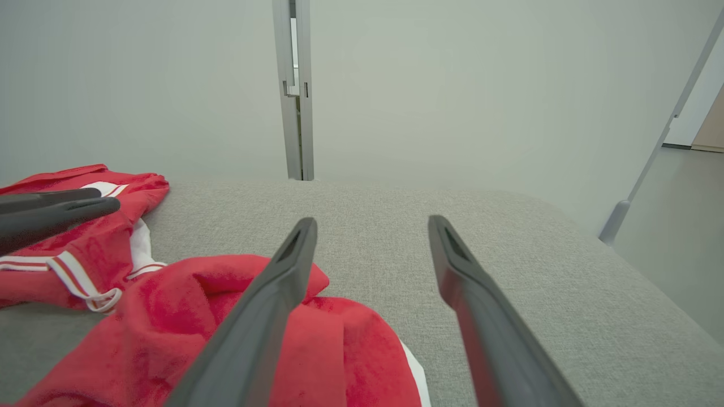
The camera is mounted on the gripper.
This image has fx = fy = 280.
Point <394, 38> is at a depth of 65.1 centimeters.
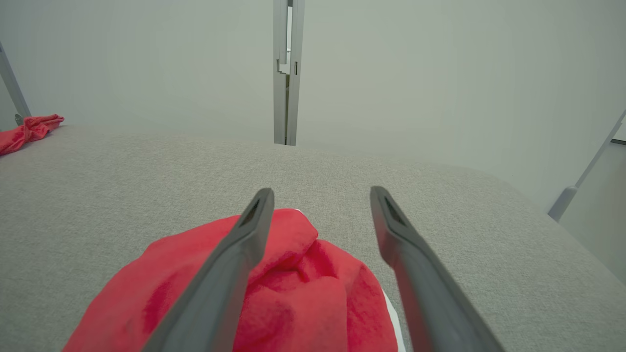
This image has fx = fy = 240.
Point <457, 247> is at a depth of 28.3 centimeters.
